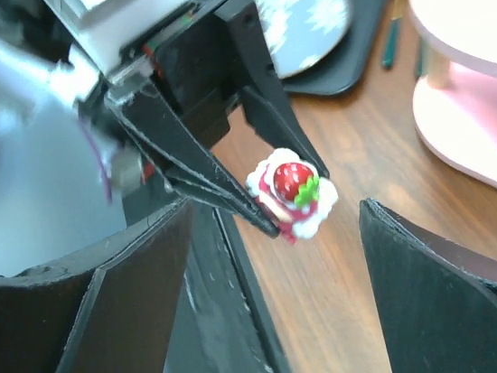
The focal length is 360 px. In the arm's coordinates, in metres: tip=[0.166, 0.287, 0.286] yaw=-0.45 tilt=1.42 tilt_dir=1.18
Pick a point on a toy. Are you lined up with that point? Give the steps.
Toy: at (297, 199)
Where the gripper would land if lowered straight down: (362, 302)
Error right in the picture ≈ 0.004 m
Error up in the picture ≈ 0.011 m
Picture right, in the arm's axes = (cos(yaw), sin(yaw)) = (cos(-0.45), sin(-0.45)) = (0.900, -0.435)
Picture up, in the arm's axes = (-sin(yaw), cos(yaw)) = (0.435, 0.900)
Move = error right × picture right + error up × picture up = 0.004 × (0.900, -0.435) + 0.011 × (0.435, 0.900) = (0.008, 0.008) m
Goal = tip + move = (0.166, 0.287) + (0.008, 0.008) = (0.174, 0.295) m
Distance to move = √(0.008² + 0.008²) = 0.011 m
Lined up (within 0.02 m)? 0.011 < 0.02, so yes
